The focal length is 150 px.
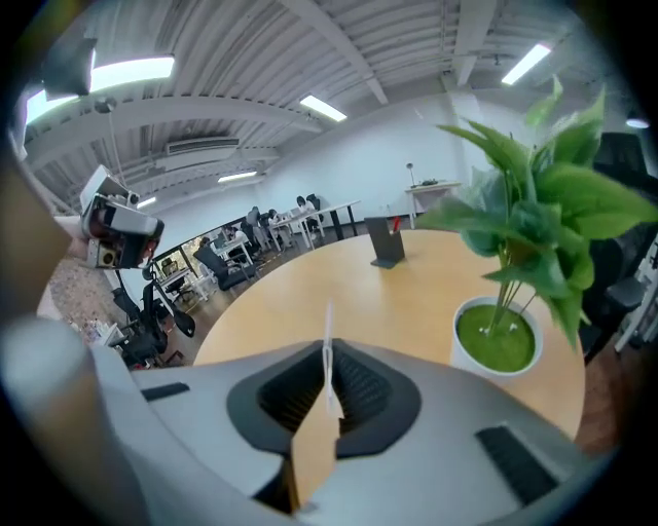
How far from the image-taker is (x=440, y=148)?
238.4 cm

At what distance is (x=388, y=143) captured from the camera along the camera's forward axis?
9.410 feet

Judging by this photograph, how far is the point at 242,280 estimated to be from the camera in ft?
6.125

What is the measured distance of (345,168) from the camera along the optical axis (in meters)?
3.664

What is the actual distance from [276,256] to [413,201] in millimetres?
3773

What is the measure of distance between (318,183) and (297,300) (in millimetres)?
4510

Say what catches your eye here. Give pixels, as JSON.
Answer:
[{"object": "thin white card", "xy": [327, 334]}, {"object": "green-filled pot", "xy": [499, 339]}]

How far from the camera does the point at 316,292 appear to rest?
47.3cm

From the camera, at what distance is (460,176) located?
2.445 m

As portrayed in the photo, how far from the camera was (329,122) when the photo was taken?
317.4cm

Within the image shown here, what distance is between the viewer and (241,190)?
506.5cm

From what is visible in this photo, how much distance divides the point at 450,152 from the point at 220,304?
5.454 meters

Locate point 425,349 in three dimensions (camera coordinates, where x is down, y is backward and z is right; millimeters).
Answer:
(144, -207, 160)

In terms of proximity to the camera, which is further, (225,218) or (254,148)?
(225,218)

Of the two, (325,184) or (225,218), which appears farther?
(225,218)

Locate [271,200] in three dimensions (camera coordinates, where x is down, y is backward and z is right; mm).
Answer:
(-2331, -5504, -2103)

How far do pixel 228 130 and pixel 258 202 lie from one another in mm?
3481

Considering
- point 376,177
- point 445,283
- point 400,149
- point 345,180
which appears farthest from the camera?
point 345,180
